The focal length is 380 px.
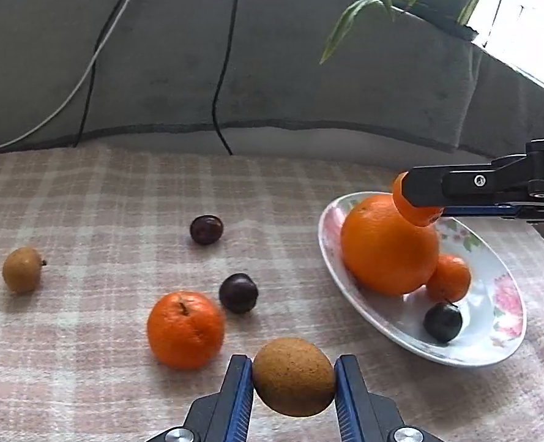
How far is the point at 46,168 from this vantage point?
0.983ft

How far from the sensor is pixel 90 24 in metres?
0.284

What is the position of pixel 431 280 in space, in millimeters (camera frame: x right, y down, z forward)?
(118, 42, 259)

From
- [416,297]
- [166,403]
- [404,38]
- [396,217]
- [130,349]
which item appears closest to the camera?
[166,403]

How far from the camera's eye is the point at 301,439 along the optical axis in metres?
0.165

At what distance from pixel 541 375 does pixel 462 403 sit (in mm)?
100

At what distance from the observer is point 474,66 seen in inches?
15.60

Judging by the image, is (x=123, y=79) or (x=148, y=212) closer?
(x=148, y=212)

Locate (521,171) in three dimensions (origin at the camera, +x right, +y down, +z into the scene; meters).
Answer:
(0.089, -0.021, 0.113)

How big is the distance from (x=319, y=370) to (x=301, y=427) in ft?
0.275

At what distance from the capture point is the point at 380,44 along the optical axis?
0.368m

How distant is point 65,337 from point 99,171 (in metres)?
0.172

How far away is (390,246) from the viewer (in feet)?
0.731

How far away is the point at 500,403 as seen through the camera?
202 millimetres

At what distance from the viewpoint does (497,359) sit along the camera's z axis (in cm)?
19.5

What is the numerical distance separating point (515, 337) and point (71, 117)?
17.20 inches

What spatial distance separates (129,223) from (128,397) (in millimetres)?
140

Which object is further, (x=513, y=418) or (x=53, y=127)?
(x=53, y=127)

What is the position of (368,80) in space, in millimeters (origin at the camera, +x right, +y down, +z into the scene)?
(104, -160, 392)

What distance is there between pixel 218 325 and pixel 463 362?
0.143m

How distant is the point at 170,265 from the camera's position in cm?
24.6

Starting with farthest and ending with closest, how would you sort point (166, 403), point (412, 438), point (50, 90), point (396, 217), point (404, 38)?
point (404, 38), point (50, 90), point (396, 217), point (166, 403), point (412, 438)
